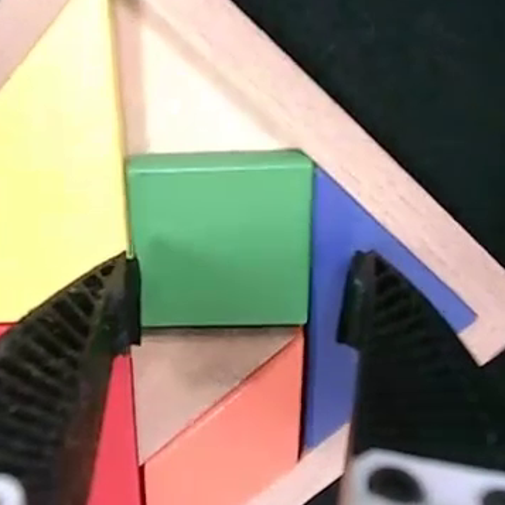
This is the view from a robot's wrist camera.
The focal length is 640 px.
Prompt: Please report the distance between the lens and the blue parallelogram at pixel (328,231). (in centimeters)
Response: 13.3cm

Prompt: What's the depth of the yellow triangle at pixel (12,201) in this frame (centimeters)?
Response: 12.9cm

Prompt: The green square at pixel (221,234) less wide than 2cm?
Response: no

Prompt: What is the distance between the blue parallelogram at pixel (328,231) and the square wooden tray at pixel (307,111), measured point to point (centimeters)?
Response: 2.6cm

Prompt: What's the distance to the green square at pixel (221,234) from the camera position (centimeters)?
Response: 13.0cm

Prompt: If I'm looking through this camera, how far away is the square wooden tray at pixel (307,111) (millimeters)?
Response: 124mm

